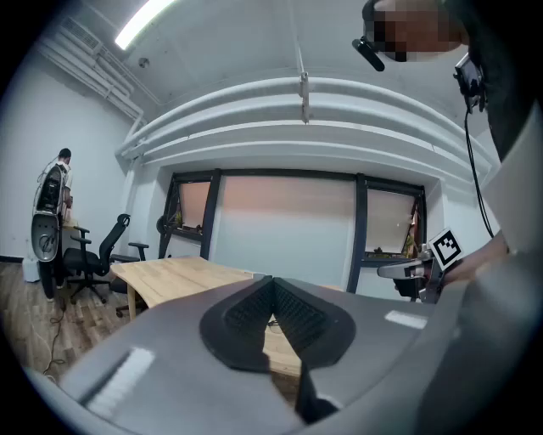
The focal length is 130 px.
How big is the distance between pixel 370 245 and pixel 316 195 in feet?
2.883

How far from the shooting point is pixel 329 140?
105.9 centimetres

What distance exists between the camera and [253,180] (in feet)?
5.089

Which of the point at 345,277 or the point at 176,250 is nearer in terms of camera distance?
the point at 345,277

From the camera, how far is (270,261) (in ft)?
4.536

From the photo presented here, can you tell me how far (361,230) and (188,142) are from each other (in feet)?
7.384

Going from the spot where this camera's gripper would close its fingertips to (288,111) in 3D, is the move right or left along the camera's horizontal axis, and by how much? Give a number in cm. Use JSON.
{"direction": "right", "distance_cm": 13.2}

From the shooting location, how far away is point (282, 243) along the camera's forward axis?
1.382 metres

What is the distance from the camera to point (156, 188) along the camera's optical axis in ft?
5.163

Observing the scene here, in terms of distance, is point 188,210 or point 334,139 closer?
point 334,139

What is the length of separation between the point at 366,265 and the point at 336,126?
1.376m

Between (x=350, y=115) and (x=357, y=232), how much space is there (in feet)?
3.494

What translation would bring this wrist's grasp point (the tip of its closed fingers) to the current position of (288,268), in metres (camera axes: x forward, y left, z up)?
(1.222, -0.195, -0.530)

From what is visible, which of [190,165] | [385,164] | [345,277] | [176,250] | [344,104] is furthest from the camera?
[176,250]

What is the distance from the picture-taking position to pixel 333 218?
4.264 feet

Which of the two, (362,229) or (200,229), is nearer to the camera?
(362,229)

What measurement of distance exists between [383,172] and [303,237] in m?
1.125

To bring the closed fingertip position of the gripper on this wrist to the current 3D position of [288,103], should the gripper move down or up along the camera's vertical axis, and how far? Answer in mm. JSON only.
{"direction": "up", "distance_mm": 912}

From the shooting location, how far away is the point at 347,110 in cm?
71.7

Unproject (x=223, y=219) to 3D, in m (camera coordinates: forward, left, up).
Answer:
(1.574, 0.596, -0.061)

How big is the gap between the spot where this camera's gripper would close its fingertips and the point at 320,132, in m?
1.296

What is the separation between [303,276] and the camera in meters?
1.289

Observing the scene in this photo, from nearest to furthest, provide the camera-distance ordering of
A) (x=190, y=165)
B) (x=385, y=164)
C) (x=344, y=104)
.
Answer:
(x=344, y=104) < (x=385, y=164) < (x=190, y=165)

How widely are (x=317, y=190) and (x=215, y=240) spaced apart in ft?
4.597

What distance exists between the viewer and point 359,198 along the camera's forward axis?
118.8 centimetres

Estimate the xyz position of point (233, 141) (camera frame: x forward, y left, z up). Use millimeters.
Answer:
(1289, 409, 822)

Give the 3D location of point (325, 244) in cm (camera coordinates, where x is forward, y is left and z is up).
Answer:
(128.6, -58.8, -31.5)
